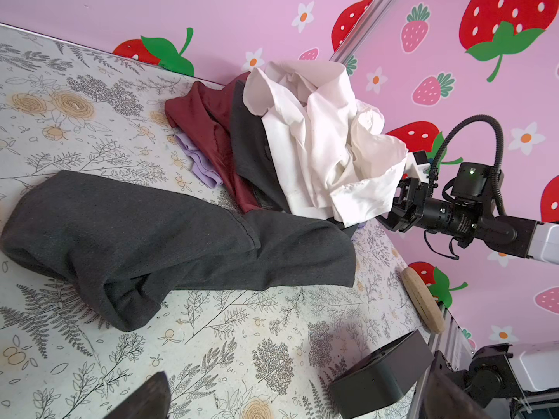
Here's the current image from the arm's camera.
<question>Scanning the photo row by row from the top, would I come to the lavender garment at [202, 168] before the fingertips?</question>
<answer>Yes.</answer>
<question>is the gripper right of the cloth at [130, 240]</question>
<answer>Yes.</answer>
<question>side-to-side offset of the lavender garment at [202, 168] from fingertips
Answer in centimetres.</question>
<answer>I'd say 14.3 cm left.</answer>
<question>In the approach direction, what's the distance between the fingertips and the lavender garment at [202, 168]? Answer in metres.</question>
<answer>Close to 0.338 m.</answer>
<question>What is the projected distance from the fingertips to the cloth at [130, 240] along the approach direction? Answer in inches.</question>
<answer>5.6 in or so.</answer>
